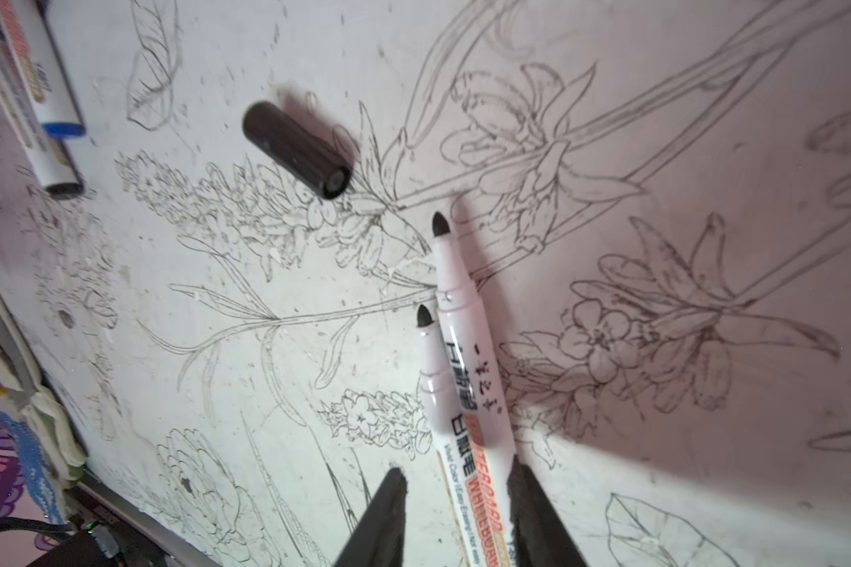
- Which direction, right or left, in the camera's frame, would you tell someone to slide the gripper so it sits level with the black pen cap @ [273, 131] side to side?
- left
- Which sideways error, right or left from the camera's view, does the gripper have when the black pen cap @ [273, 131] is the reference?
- right
